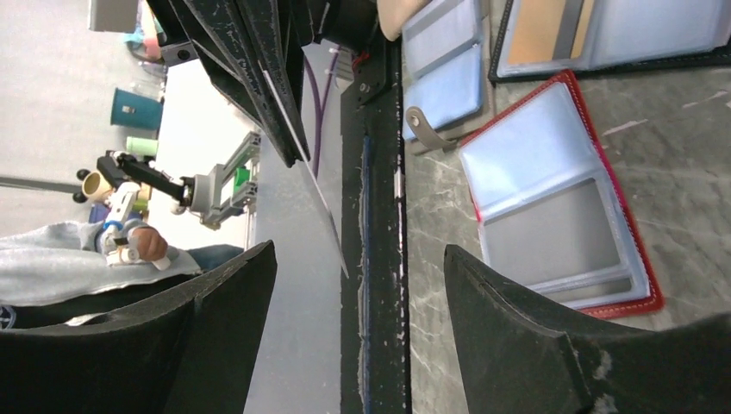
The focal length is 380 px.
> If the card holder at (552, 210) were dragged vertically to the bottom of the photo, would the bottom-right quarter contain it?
Yes
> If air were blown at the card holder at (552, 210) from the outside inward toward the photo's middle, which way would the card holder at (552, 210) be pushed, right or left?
Left
